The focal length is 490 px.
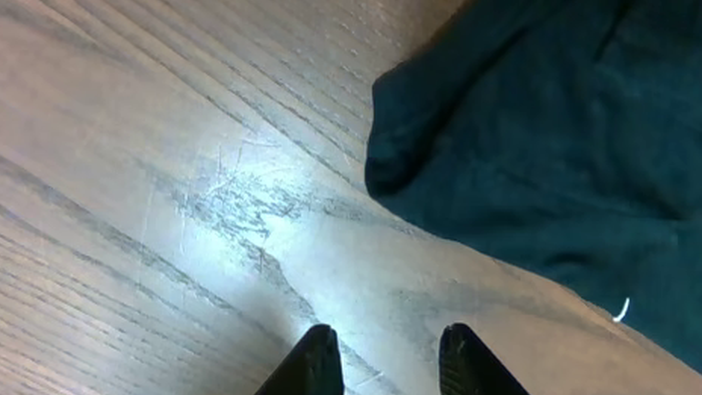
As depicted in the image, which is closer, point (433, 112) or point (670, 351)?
point (433, 112)

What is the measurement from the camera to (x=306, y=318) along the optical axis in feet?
0.748

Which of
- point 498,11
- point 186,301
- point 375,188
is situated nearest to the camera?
point 498,11

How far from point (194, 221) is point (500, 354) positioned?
15.1 cm

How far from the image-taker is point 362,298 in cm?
22.4

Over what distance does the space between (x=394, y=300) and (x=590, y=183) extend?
0.100m

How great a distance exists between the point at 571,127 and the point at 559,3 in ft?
0.162

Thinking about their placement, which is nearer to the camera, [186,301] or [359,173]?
[359,173]

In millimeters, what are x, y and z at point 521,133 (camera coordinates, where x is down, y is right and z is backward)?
(-26, 70, -196)

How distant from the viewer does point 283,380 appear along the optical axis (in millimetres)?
73

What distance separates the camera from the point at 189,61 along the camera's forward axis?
19.9 centimetres

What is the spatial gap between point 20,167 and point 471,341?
209 millimetres

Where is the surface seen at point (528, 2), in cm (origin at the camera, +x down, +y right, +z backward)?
(-7.6, 6.9, -18.2)

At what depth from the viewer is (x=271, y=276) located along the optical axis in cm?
22.3

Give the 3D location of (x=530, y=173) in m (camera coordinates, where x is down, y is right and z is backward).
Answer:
(-0.010, 0.075, -0.200)

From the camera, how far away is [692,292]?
213 mm

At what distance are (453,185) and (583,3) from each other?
8.8 centimetres

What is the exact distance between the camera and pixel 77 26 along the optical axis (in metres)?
0.198

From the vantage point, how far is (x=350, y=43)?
193 millimetres

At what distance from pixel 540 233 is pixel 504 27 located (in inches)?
3.46

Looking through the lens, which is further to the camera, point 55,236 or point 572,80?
point 55,236

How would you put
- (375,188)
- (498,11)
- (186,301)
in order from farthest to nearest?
(186,301) > (375,188) > (498,11)

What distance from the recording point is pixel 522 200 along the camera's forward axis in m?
0.204
